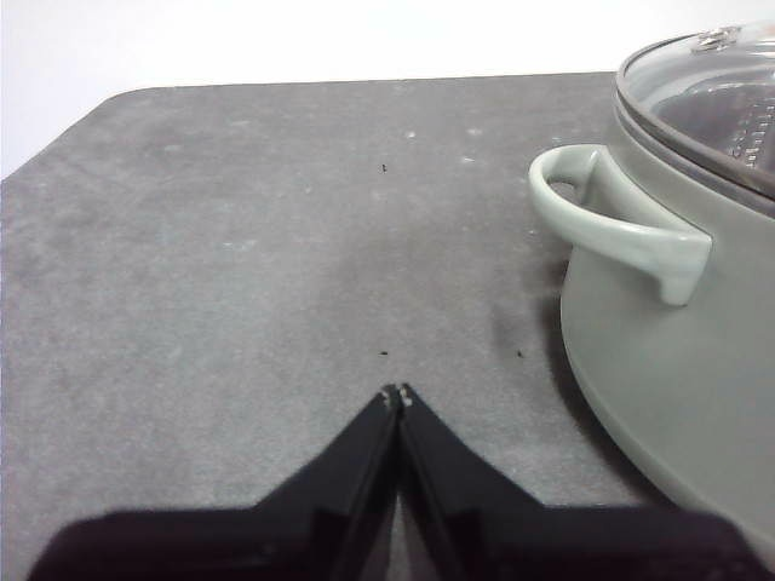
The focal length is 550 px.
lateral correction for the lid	Right by 13.8 cm
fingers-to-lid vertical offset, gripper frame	Up by 6.9 cm
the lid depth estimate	25.4 cm
